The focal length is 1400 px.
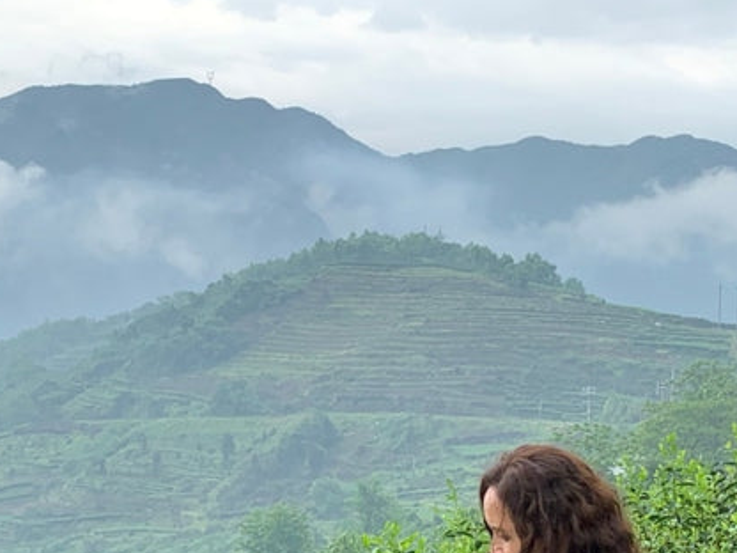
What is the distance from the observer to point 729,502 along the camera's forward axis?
4.91 metres

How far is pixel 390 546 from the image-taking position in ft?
11.8

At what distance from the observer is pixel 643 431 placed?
6258 cm

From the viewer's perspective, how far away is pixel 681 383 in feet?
240

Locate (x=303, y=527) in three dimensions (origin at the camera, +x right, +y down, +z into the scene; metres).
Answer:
(-3.27, 12.68, 70.15)

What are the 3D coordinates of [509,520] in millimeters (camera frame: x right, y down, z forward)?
(198, 343, 1967)

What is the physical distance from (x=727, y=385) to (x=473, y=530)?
66452 mm

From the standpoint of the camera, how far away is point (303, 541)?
69.6 m

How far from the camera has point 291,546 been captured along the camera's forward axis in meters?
68.2

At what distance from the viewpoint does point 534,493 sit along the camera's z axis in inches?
77.1

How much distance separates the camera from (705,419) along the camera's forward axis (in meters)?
64.4

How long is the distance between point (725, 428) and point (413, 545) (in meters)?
62.0

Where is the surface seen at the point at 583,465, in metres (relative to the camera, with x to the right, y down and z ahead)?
(0.31, 0.27, 2.01)

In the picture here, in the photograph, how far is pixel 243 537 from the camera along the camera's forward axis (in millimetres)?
71226
